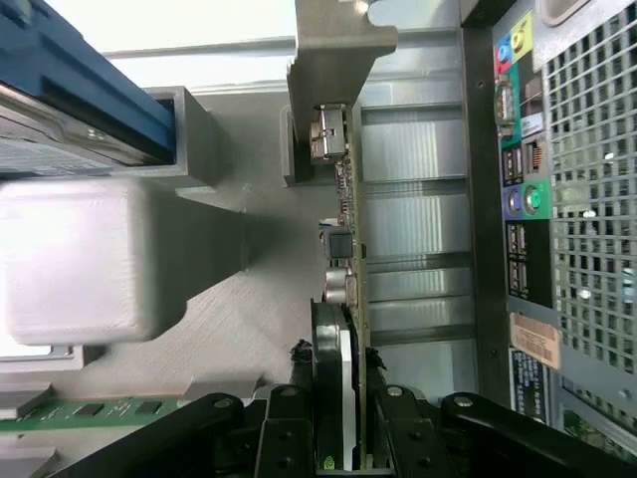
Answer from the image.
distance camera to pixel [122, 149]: 14.1 centimetres
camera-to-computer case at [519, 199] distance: 17.9 centimetres
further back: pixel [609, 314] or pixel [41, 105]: pixel [609, 314]
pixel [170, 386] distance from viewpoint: 20.7 centimetres
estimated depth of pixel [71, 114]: 10.2 centimetres
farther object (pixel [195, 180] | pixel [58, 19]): pixel [195, 180]
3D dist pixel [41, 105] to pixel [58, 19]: 2.1 centimetres
